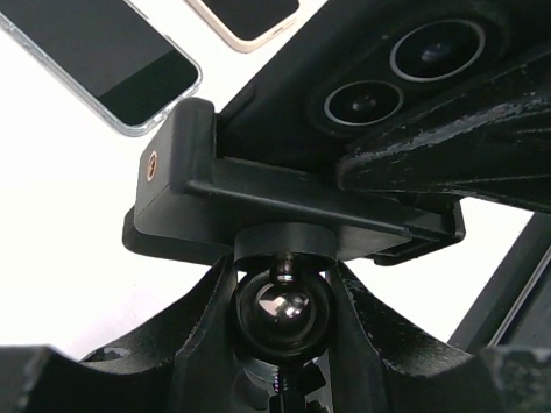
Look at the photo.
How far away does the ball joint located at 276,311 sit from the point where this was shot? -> 0.11 meters
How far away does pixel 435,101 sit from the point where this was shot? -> 0.09 meters
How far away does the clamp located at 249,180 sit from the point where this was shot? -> 0.10 meters
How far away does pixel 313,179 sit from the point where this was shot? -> 0.11 meters
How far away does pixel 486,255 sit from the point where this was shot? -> 0.35 meters
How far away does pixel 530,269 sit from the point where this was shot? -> 0.36 meters
